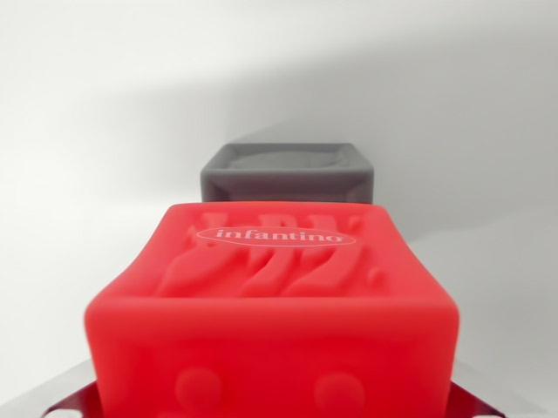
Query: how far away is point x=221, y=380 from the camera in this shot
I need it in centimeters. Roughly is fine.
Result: Along the camera's viewing axis, point x=221, y=380 is 7 centimeters out.
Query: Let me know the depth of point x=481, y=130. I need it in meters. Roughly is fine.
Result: Point x=481, y=130 is at a depth of 0.18 meters.
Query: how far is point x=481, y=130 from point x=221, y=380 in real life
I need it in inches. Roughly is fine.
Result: Taking depth into account, point x=221, y=380 and point x=481, y=130 are 6 inches apart.
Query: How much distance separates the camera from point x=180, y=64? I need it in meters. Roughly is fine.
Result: Seen from the camera, point x=180, y=64 lies at a depth of 0.18 meters.
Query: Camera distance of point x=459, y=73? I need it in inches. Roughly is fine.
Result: Measured from the camera, point x=459, y=73 is 7 inches away.
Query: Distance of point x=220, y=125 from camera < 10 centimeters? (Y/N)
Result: N
